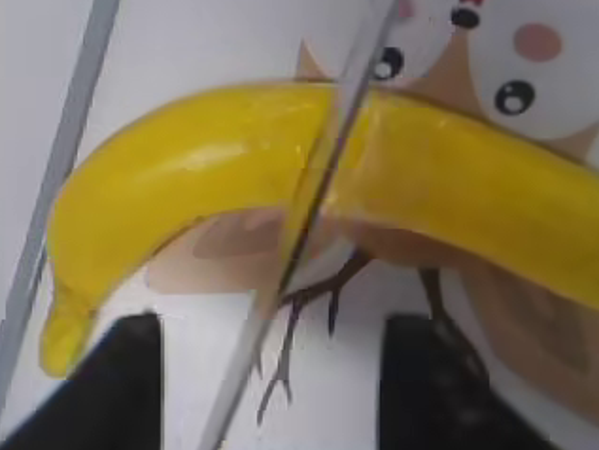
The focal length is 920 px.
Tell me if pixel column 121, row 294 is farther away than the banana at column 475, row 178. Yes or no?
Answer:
yes
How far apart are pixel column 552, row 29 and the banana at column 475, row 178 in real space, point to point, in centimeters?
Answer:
Taking depth into account, pixel column 552, row 29 and the banana at column 475, row 178 are 6.1 centimeters apart.
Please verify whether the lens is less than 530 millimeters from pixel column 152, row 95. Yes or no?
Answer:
yes
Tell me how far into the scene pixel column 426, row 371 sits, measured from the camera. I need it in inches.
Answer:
The camera is separated from pixel column 426, row 371 by 4.1 inches.
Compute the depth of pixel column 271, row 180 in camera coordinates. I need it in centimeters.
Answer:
Along the camera's viewing axis, pixel column 271, row 180 is 24.4 centimeters out.
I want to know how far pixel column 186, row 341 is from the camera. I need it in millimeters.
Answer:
In camera coordinates, pixel column 186, row 341 has a depth of 280 millimeters.
